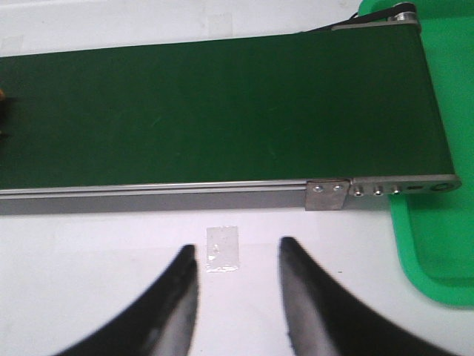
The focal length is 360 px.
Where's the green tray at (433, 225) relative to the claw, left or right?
right
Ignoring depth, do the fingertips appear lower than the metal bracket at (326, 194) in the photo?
yes
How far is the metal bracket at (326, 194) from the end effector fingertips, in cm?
20.9 cm
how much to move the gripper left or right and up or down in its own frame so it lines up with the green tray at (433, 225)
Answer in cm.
right by 17.3 cm / down by 9.2 cm
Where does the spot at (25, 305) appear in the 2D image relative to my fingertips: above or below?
below
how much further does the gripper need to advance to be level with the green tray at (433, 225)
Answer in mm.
194 mm
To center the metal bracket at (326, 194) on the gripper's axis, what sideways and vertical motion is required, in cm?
right by 7.4 cm / down by 5.9 cm
